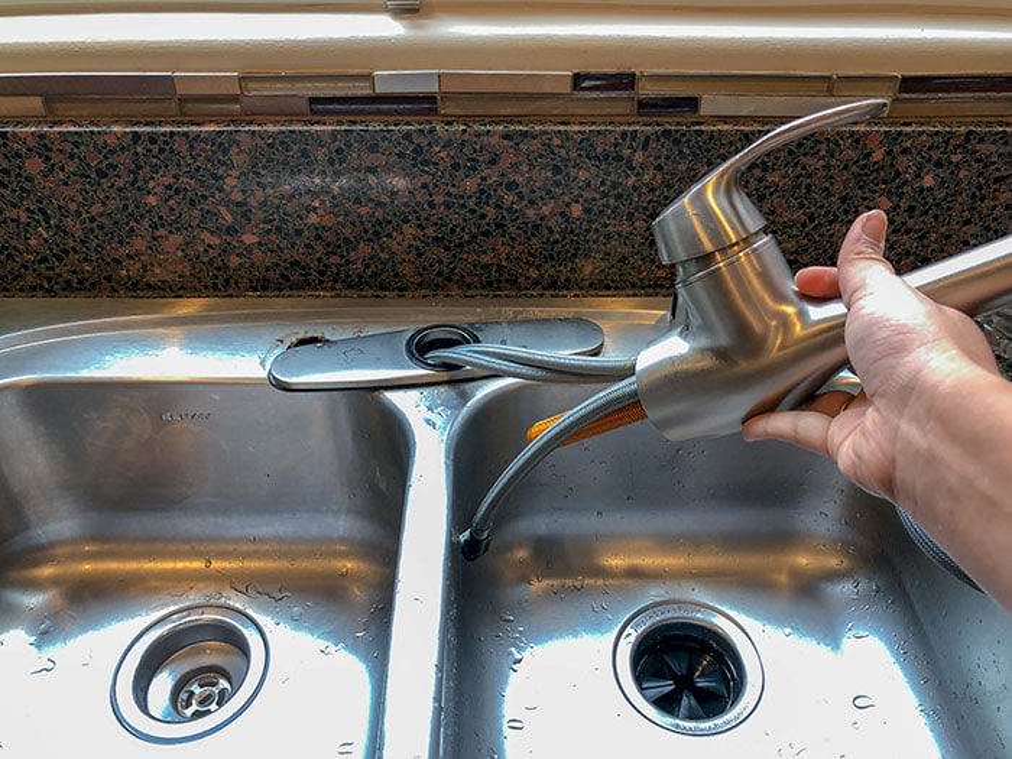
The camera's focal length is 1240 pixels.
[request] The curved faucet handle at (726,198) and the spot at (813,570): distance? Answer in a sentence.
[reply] The actual distance between the curved faucet handle at (726,198) and the spot at (813,570) is close to 0.364 meters.
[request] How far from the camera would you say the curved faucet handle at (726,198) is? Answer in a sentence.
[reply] Measured from the camera, the curved faucet handle at (726,198) is 0.613 meters away.
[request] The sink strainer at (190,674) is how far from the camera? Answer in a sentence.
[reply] The distance between the lens and the sink strainer at (190,674) is 0.850 meters.
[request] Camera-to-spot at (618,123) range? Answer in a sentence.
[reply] The spot at (618,123) has a depth from the camera of 0.807 meters.
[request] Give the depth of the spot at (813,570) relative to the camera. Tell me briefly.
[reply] The depth of the spot at (813,570) is 0.878 meters.
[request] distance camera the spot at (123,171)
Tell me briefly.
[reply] The depth of the spot at (123,171) is 0.822 meters.
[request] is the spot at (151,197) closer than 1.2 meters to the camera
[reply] Yes.
